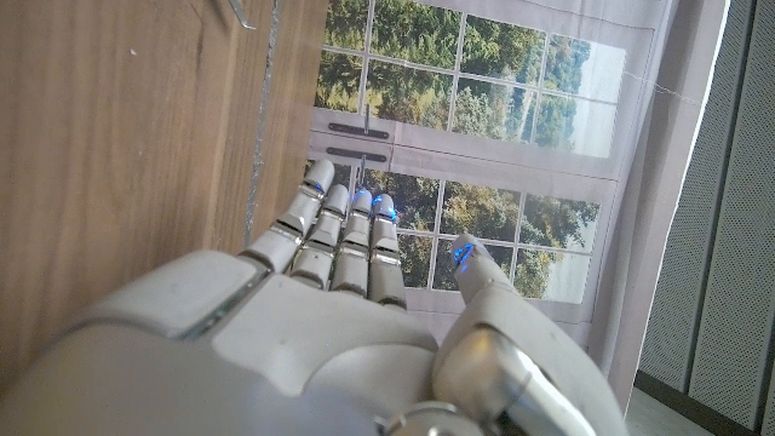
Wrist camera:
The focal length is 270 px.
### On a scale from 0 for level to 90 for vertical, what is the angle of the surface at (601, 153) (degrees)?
89

